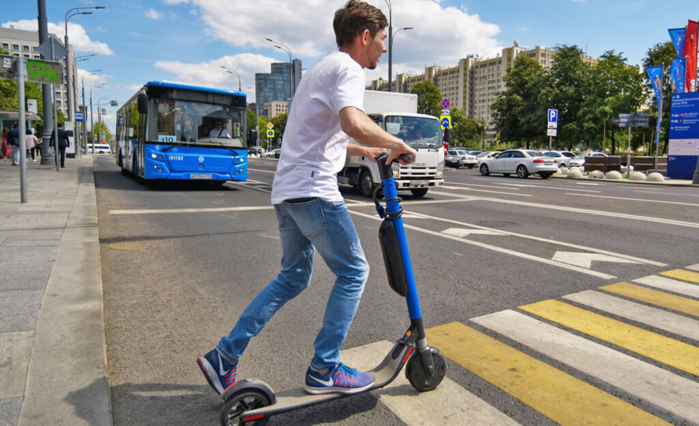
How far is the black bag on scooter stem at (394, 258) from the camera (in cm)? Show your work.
Edge pixels: (385, 219), (401, 296)
Physical span ≈ 37.7 cm
Apparent span = √((401 - 385)² + (296 - 219)²) = 79 px
Focal length ≈ 520 px
Distance = focal length · physical span / apparent span = 520 · 37.7 / 79 = 248.2 cm
